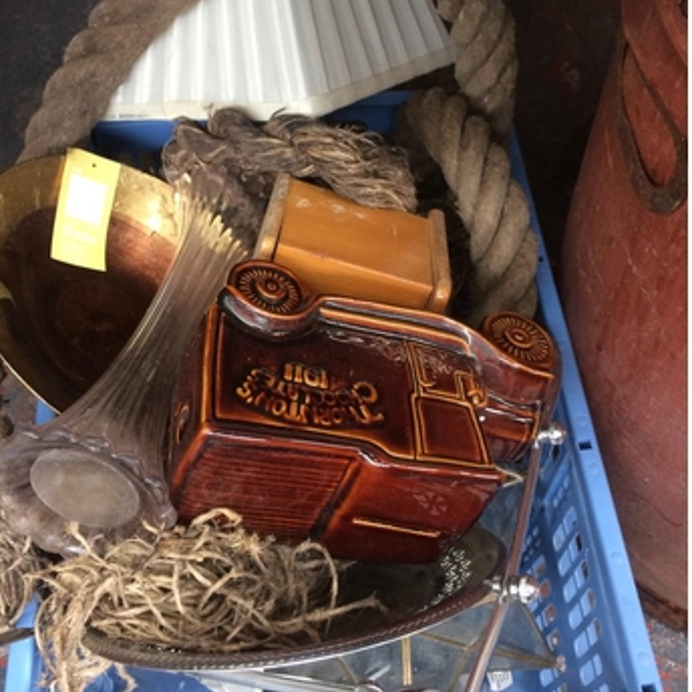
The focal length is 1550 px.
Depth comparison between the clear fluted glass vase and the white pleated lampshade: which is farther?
white pleated lampshade
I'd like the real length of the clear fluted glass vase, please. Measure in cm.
25
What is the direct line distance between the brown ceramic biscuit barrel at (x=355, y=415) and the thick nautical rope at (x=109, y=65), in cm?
37
